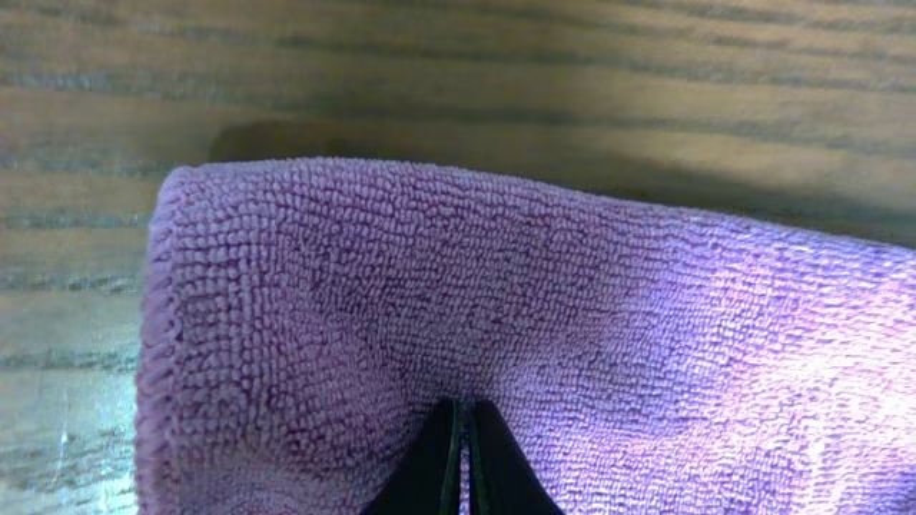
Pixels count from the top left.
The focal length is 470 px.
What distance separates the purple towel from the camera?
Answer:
Roughly 7.6 cm from the viewpoint.
